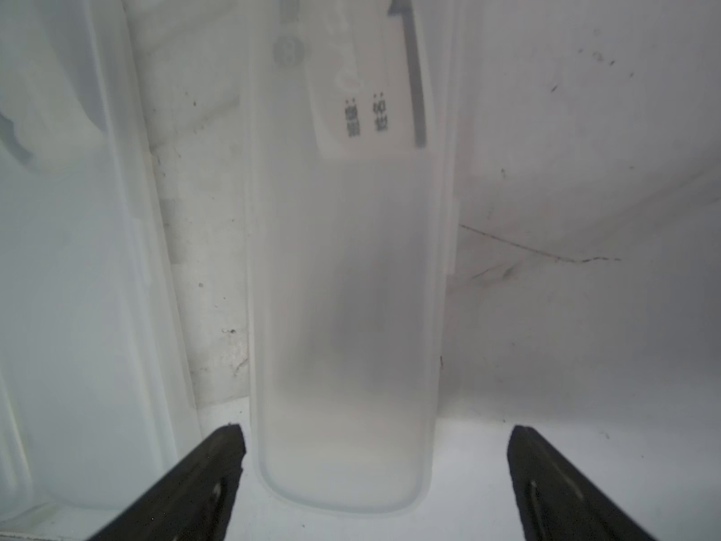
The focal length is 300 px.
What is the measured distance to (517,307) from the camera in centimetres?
11.9

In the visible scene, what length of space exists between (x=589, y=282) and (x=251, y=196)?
139 millimetres

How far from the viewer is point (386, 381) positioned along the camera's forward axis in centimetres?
13.3

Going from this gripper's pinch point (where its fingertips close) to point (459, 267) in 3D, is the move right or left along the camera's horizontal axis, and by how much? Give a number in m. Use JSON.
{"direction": "right", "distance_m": 0.034}

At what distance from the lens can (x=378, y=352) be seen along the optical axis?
131 millimetres

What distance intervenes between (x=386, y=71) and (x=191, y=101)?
0.08 m

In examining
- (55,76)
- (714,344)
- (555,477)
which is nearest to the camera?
(555,477)

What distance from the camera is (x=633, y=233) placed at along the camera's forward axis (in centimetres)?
10.8

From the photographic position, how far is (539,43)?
0.10m

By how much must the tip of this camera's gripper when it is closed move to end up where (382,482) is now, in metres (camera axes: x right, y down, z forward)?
(0.004, 0.041, 0.045)

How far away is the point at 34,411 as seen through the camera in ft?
0.53

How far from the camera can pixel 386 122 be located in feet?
0.38

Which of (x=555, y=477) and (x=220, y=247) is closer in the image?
(x=555, y=477)

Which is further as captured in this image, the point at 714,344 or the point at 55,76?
the point at 55,76

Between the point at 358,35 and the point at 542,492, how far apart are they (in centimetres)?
14.8

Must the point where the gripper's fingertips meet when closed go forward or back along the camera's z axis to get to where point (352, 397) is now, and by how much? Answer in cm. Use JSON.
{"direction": "forward", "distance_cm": 4.2}

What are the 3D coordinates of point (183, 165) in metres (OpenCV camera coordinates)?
(-0.073, -0.041, 0.131)

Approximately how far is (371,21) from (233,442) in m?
0.14

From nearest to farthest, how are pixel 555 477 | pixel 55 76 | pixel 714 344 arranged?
pixel 555 477 < pixel 714 344 < pixel 55 76

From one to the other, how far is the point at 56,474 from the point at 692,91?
321 millimetres

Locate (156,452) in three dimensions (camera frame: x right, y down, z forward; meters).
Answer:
(-0.100, 0.083, 0.155)

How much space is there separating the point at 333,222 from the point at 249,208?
36 millimetres

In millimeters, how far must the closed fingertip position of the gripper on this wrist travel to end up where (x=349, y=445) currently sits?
53

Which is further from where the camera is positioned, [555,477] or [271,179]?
[271,179]

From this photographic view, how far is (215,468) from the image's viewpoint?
82 millimetres

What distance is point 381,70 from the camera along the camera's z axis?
11.1 cm

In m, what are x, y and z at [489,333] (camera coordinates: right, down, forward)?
(0.054, 0.024, 0.122)
